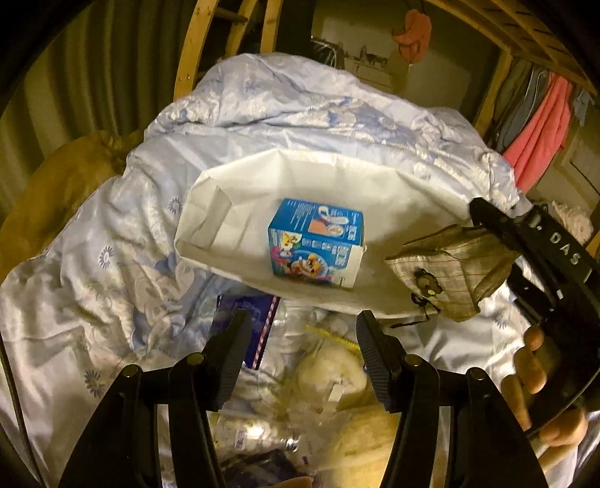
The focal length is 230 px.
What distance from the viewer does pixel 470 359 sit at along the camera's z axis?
192 millimetres

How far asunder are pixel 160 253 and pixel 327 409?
26.9 centimetres

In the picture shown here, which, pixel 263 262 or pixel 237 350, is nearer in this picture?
pixel 237 350

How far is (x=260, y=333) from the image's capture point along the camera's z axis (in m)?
0.202

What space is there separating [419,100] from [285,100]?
8.152 feet

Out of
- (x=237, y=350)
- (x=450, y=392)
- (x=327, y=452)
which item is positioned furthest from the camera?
(x=327, y=452)

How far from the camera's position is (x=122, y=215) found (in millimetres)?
252

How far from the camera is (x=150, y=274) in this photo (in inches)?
9.50

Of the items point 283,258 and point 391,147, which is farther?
point 391,147

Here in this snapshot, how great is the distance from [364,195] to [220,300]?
0.667 feet

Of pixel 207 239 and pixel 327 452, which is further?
pixel 207 239

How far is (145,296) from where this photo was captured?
0.738 ft

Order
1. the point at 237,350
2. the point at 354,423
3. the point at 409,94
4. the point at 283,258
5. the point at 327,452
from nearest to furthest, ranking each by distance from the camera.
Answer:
the point at 237,350 → the point at 327,452 → the point at 354,423 → the point at 283,258 → the point at 409,94

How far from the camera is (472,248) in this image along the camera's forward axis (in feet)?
0.433

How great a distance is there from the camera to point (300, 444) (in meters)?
0.138

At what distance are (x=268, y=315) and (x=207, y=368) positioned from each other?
0.472 feet

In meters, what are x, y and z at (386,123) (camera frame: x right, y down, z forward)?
(0.177, -0.285, 0.415)

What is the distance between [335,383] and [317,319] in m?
0.085

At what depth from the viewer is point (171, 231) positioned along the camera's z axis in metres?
0.286

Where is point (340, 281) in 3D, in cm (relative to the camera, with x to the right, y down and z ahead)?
(4.4, 3.1, 27.5)

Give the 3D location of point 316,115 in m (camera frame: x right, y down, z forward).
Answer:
(0.026, -0.290, 0.413)

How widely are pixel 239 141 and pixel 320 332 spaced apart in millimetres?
383

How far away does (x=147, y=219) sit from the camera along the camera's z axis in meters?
0.273
